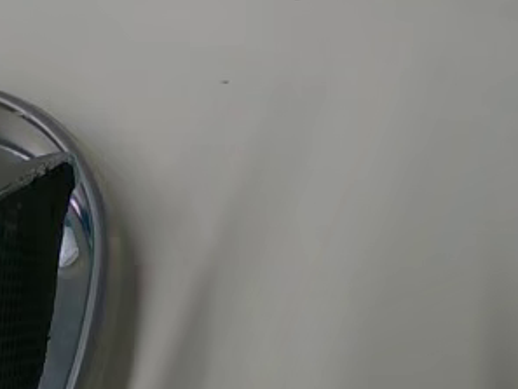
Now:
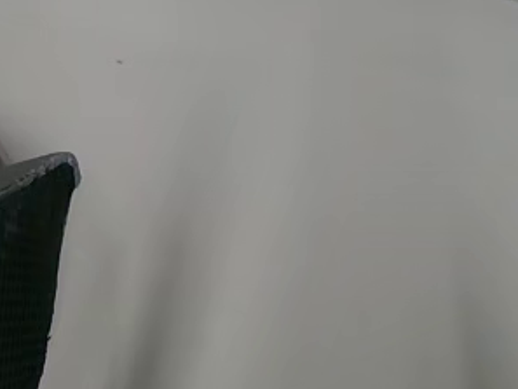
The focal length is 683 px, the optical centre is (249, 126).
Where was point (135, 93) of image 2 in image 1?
[238, 116]
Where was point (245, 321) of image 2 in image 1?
[328, 381]
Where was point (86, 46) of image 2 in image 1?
[193, 60]
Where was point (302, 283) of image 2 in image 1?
[392, 345]
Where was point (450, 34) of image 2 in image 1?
out of view
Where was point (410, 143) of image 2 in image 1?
out of view
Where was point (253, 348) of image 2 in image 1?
out of view
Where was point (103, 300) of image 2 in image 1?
[189, 342]
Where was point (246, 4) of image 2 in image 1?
[361, 21]
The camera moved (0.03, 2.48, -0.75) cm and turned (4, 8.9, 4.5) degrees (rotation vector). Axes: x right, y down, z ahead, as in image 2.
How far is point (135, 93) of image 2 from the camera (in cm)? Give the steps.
In image 1: (238, 116)
Lens distortion: small
Corrected for the turn = (238, 116) rotated by (-4, -8.9, -4.5) degrees = (132, 169)
Disparity in y = 169 - 93 = 76 px
Pixels from centre = 169 - 126 = 43 px
Depth = (focal length * move down - pixels from centre * move ahead) / disparity = (683 * 2.48 - 43 * (-0.75)) / 76 = (1693.84 - (-32.25)) / 76 = 1726.09 / 76 = 22.7 cm
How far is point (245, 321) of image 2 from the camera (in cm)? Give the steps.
In image 1: (328, 381)
Lens distortion: small
Corrected for the turn = (328, 381) rotated by (-4, -8.9, -4.5) degrees = (244, 431)
Disparity in y = 431 - 321 = 110 px
Pixels from centre = 431 - 126 = 305 px
Depth = (focal length * move down - pixels from centre * move ahead) / disparity = (683 * 2.48 - 305 * (-0.75)) / 110 = (1693.84 - (-228.75)) / 110 = 1922.59 / 110 = 17.5 cm
